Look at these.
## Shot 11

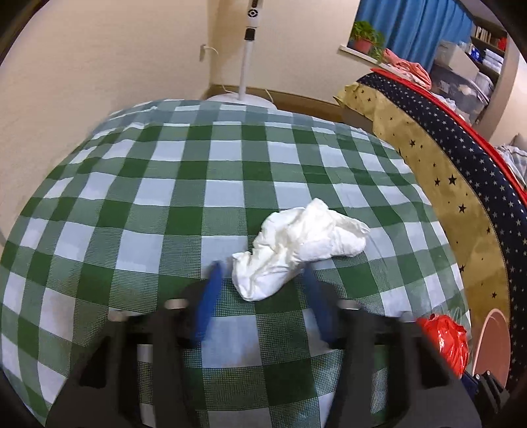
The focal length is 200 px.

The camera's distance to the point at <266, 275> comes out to 11.4 cm.
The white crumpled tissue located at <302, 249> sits 11.7 cm from the camera.
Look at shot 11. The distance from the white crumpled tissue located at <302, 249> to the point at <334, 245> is 2.7 cm.
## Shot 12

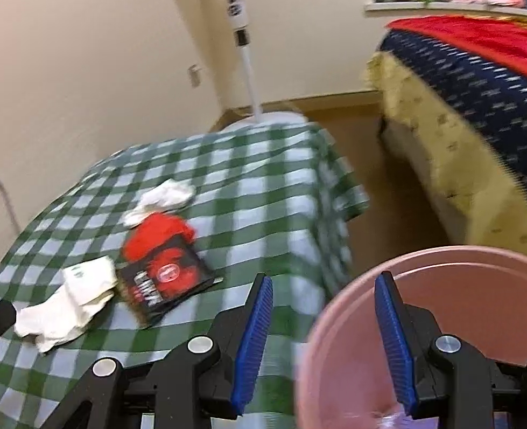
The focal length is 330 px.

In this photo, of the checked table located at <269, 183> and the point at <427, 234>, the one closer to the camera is the checked table located at <269, 183>.
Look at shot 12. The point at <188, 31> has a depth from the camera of 120.3 cm.
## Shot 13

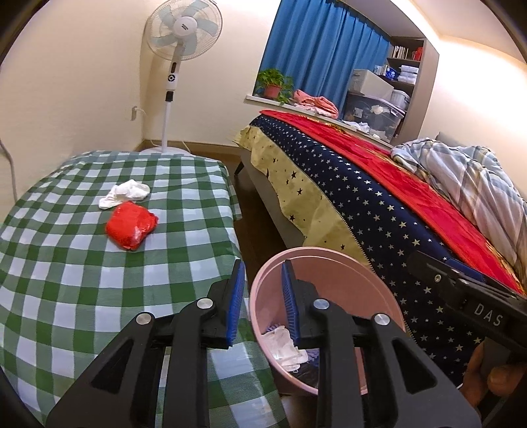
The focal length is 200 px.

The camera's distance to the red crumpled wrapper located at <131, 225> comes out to 22.9 cm.
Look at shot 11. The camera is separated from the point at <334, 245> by 12.9 cm.
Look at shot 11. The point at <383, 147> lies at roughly 25.8 cm from the camera.
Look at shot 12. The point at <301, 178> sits 39.2 cm from the camera.
